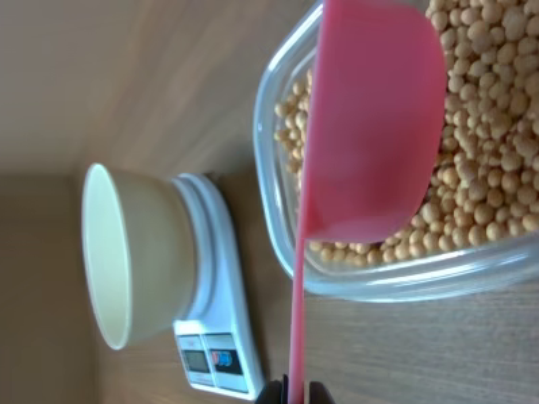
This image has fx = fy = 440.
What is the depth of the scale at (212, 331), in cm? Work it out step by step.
Actual span ≈ 21.1 cm
Opposite edges: (182, 174), (226, 394)
Span in the image = √((226 - 182)² + (394 - 174)²) = 224 px
Distance = focal length × actual span / span in the image = 440 × 21.1 / 224 = 41.4 cm
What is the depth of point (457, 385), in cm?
22.1
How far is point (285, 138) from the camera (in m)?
0.212
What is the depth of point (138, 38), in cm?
58.8
